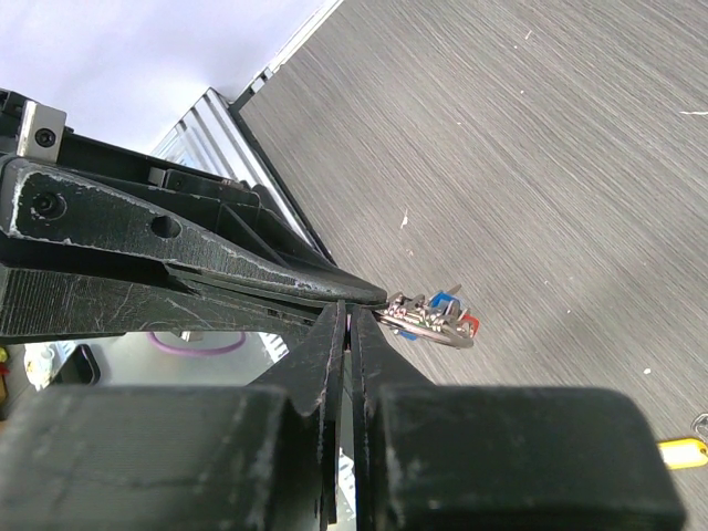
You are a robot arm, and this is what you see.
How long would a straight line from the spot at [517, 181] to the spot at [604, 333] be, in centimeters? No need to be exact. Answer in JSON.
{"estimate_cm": 17}
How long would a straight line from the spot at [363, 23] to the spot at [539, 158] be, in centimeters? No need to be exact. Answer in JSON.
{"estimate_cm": 31}
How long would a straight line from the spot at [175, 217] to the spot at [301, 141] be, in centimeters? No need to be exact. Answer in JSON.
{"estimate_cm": 48}
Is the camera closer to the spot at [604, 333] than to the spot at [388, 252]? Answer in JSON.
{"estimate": true}
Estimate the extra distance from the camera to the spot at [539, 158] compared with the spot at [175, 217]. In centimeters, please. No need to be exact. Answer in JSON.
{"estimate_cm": 31}
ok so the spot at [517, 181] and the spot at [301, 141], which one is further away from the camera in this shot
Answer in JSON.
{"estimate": "spot at [301, 141]"}
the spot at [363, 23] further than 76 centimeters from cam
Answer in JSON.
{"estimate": false}
